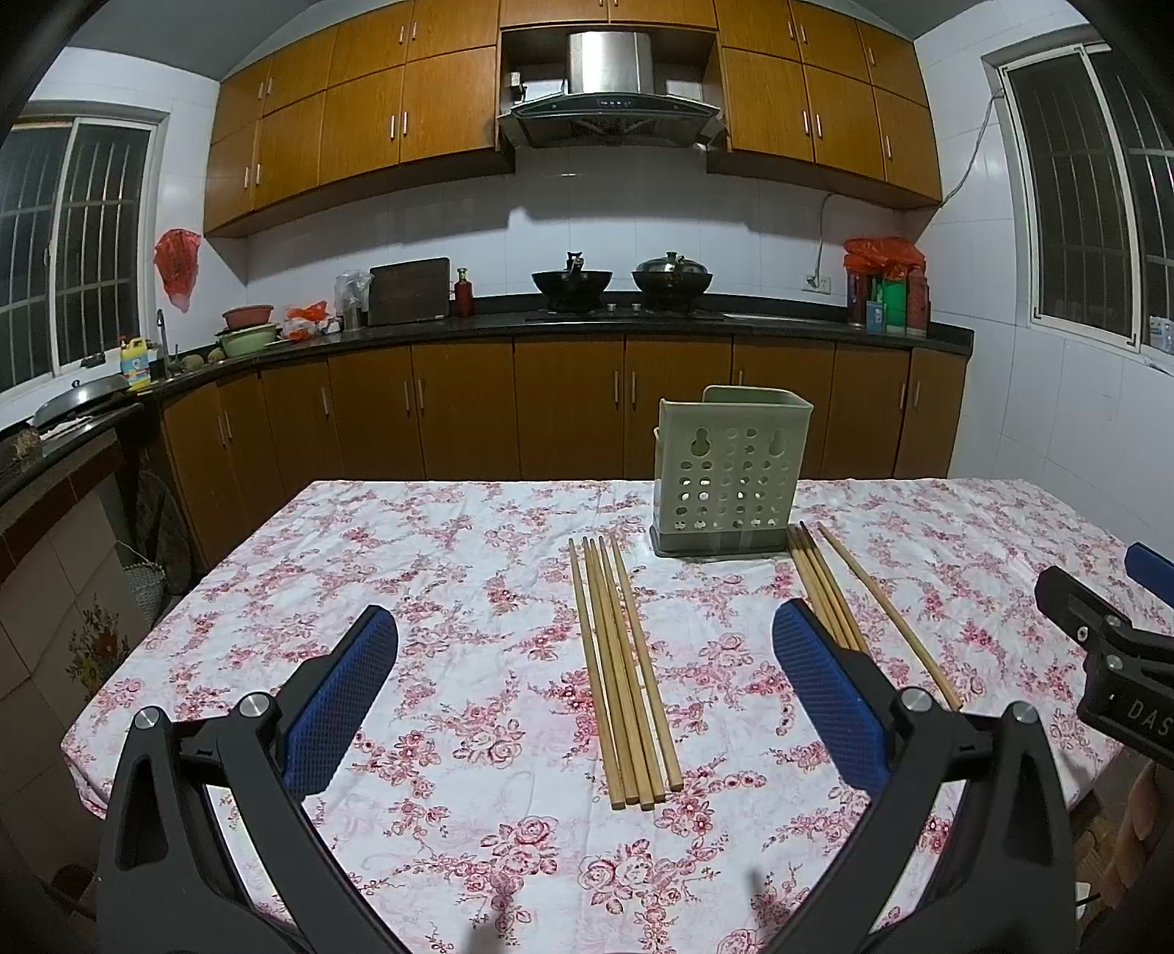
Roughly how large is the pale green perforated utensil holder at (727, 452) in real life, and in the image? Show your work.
True size ≈ 15.6 cm
Edge pixels: (728, 554), (735, 386)
Size in the image = √((735 - 728)² + (554 - 386)²) = 168 px
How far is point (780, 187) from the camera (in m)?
1.693
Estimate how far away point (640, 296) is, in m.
1.919
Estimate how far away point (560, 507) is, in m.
0.496
